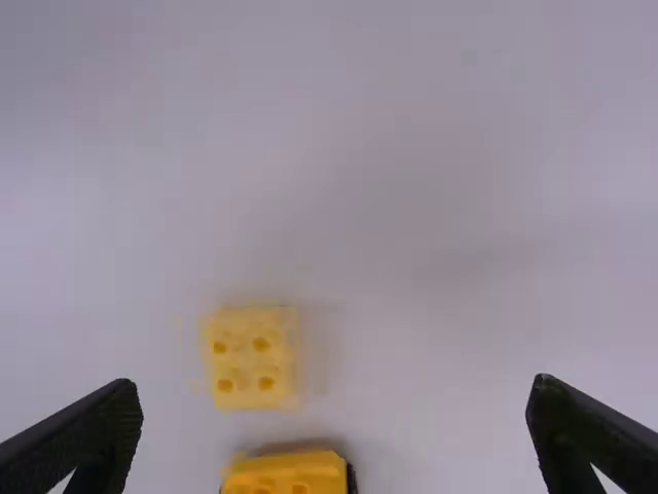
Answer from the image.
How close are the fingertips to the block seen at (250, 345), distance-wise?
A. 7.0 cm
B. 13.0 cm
A

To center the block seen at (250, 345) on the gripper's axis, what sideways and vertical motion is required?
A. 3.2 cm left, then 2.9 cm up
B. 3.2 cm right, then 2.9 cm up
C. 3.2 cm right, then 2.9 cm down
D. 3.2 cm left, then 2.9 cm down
D

